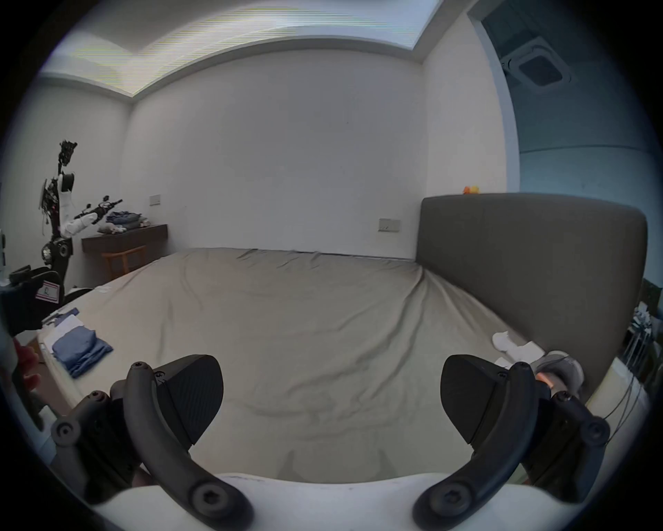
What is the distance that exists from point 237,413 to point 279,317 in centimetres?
35.7

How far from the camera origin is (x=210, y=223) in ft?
4.698

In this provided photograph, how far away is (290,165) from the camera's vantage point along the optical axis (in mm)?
1329

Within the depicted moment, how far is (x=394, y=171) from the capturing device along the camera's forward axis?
1.349 m

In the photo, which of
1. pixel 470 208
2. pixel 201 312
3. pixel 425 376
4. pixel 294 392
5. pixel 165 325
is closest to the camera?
pixel 294 392

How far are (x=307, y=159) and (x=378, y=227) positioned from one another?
751 mm

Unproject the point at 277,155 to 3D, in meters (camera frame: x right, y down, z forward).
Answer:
(-0.408, -0.838, 1.302)

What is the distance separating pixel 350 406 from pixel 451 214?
109.2 cm

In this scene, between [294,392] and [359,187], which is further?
[359,187]

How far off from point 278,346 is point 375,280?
25.40 inches

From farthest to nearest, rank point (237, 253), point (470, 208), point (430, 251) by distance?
point (237, 253)
point (430, 251)
point (470, 208)

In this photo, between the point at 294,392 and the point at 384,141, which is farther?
the point at 384,141

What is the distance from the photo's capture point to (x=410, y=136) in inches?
49.66

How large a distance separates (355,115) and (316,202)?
2.518ft

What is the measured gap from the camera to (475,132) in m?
0.710

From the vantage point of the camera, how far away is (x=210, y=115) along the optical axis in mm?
1155

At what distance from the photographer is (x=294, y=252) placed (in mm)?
1466

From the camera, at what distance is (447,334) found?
1.734ft

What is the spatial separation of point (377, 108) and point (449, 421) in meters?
1.813

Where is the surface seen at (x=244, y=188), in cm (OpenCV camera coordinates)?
(-67.4, -60.5, 136.5)

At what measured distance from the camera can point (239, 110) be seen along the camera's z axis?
3.834 feet

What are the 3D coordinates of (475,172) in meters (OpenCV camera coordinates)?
(0.771, -0.502, 0.788)

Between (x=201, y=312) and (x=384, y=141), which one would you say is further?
(x=384, y=141)
